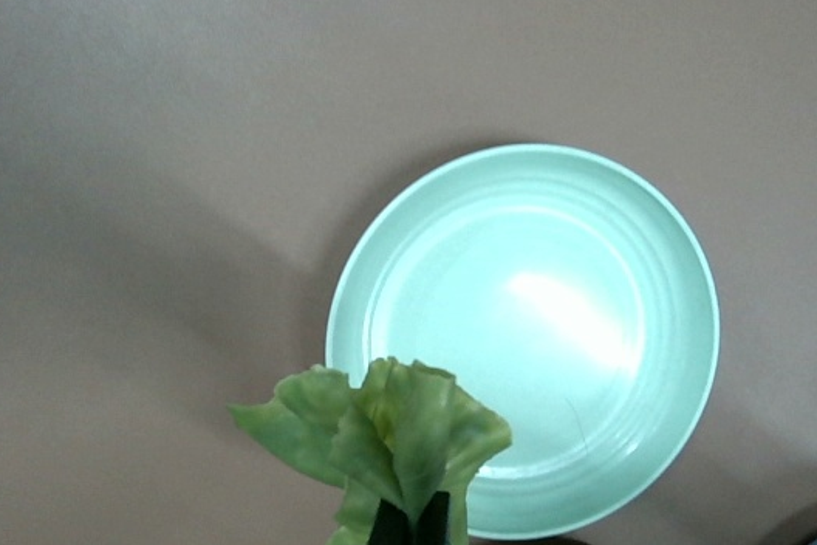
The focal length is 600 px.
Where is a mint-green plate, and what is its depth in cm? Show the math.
Location: (526, 327)
Opposite edges: (414, 183), (662, 474)
Span in pixels = sqrt((662 - 414)^2 + (474 - 183)^2) = 382 px
Actual span: about 19.4 cm
Depth = focal length * actual span / span in pixels = 600 * 19.4 / 382 = 30.5 cm
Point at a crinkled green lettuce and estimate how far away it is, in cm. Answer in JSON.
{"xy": [393, 435], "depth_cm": 15.4}
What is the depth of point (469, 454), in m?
0.16
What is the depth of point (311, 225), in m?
0.29
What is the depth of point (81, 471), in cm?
29.7
